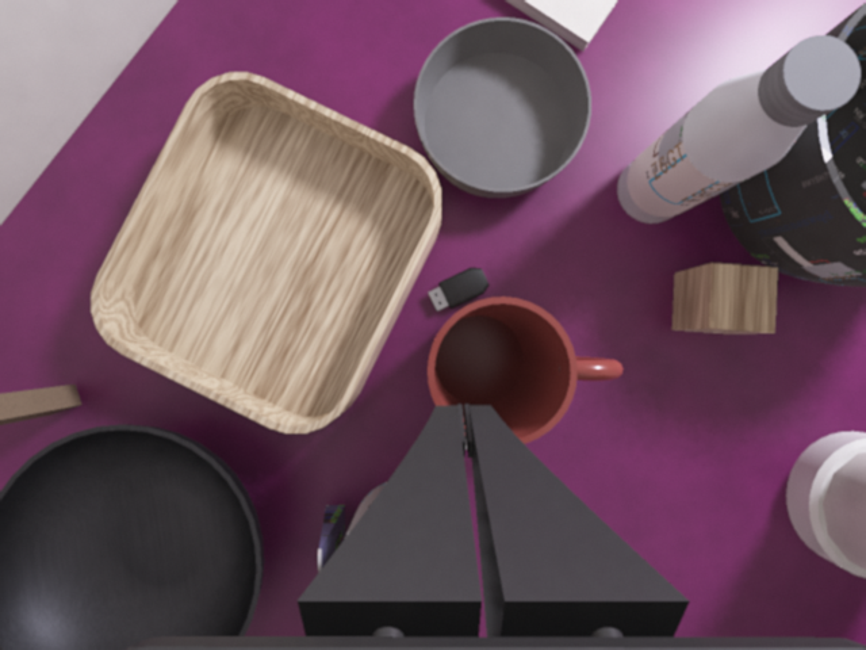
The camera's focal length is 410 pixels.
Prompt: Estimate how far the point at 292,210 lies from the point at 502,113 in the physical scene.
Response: 16.1 cm.

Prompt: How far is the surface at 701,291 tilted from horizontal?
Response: 90°.

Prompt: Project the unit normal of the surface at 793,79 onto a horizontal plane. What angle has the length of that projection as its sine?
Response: 1°.

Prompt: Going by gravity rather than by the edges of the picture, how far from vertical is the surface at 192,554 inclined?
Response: 90°.

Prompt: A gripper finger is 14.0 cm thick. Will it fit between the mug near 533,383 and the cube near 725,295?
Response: No.

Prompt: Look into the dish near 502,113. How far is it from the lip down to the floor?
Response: 2.4 cm.

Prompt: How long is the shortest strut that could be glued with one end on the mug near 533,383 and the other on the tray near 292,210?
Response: 3.0 cm.

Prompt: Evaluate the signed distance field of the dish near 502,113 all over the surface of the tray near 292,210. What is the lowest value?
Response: 0.7 cm.

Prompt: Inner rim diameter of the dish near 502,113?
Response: 11.0 cm.

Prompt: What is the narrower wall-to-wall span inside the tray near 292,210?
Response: 16.4 cm.

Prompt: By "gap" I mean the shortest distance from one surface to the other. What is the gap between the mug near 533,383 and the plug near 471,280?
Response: 0.6 cm.

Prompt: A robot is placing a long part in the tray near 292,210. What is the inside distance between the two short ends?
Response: 18.2 cm.

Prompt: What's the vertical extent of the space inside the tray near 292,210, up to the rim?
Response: 3.1 cm.

